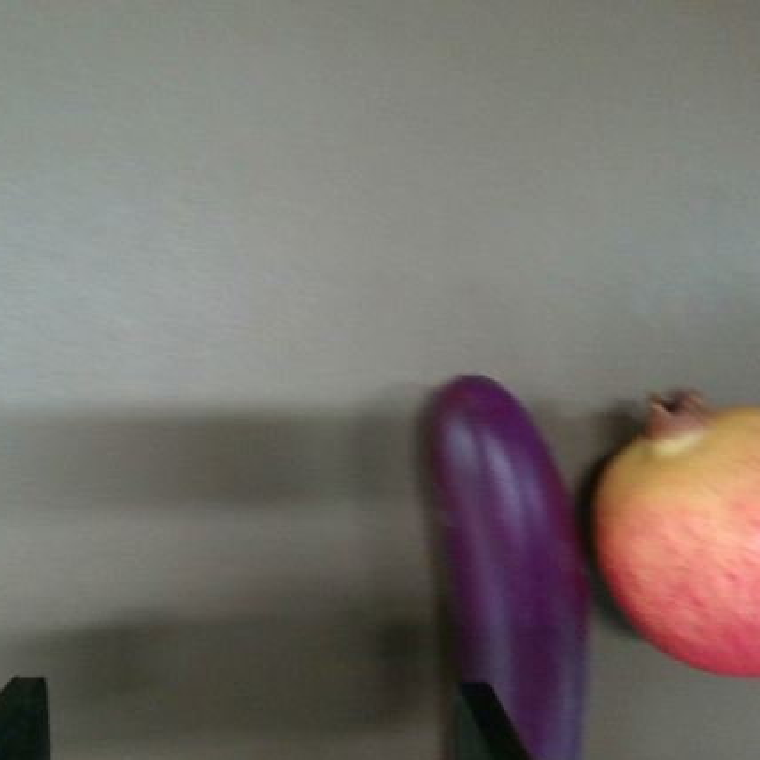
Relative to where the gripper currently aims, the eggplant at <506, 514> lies 70 millimeters to the right and 37 millimeters up.
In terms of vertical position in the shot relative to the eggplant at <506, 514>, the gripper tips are further down.
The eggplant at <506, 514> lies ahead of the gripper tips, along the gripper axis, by 33 millimeters.
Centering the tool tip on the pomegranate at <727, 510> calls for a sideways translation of 121 millimeters to the right.
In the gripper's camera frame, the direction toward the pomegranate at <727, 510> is up.
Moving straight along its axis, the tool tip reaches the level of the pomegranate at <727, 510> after 15 millimeters.
